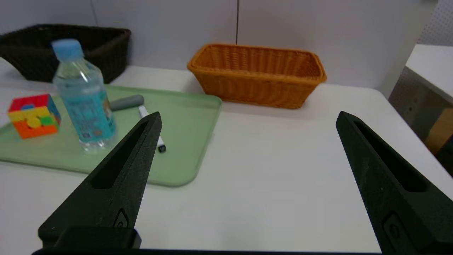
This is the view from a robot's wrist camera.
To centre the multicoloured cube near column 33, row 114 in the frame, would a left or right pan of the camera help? left
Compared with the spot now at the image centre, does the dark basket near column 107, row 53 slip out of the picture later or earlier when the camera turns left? later
